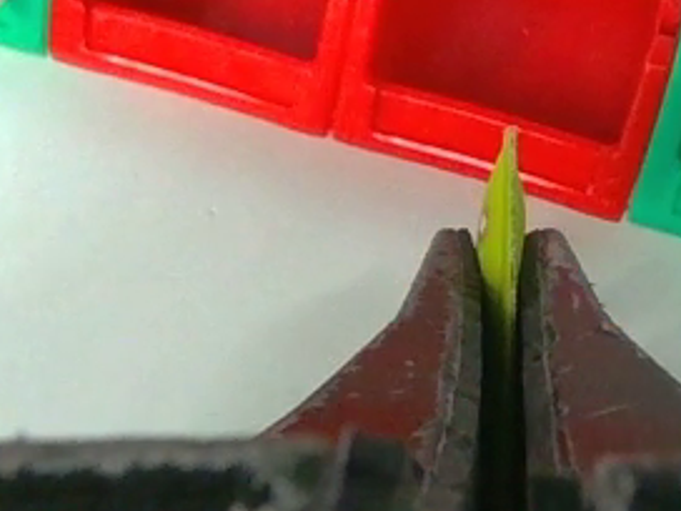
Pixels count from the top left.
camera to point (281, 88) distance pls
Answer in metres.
0.431 m
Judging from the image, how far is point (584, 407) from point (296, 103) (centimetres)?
35.6 cm
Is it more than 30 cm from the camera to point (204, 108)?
yep
